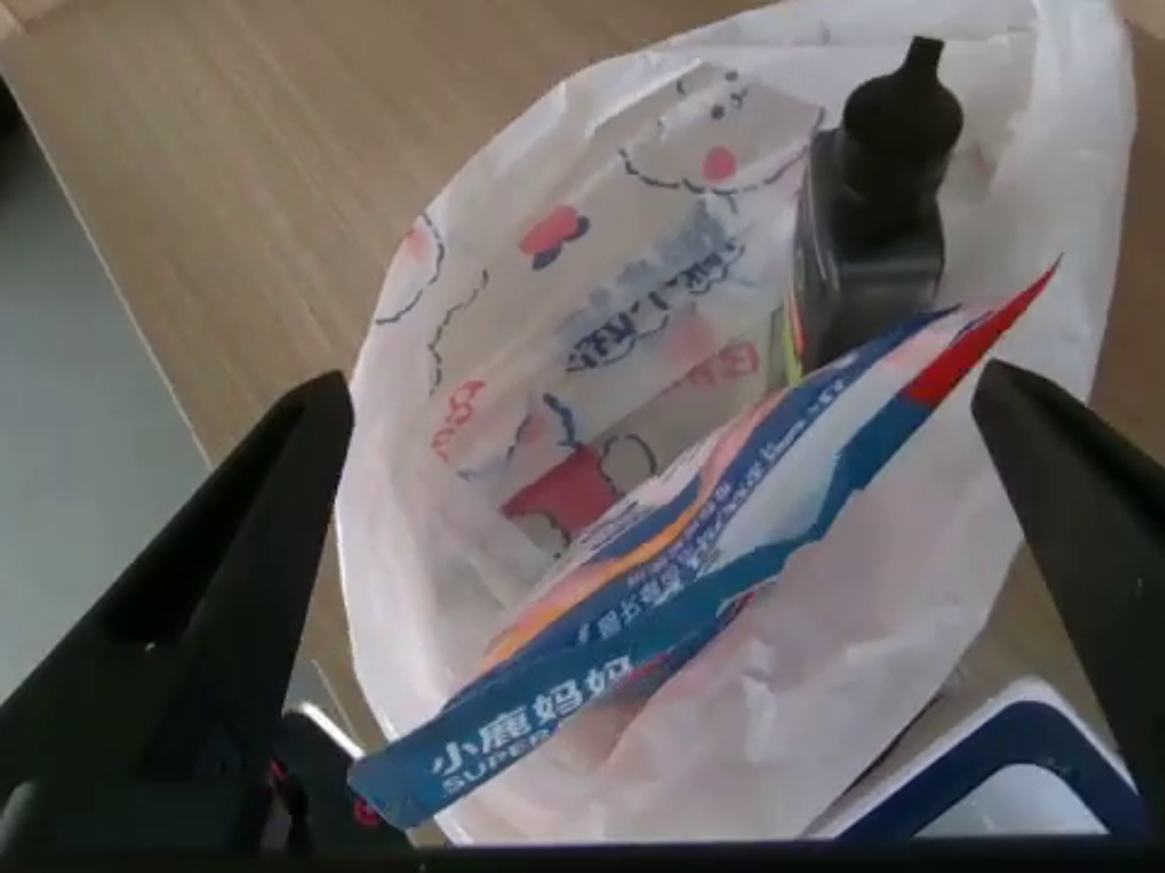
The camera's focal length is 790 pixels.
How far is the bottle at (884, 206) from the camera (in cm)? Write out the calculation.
Real span ~ 3.9 cm
Edges: (802, 195), (937, 213)
Apparent span = sqrt((937 - 802)**2 + (213 - 195)**2) = 136 px
Distance = focal length * real span / apparent span = 790 * 3.9 / 136 = 22.7 cm
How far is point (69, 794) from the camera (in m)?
0.061
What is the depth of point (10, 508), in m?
1.130
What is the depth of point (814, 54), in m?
0.306
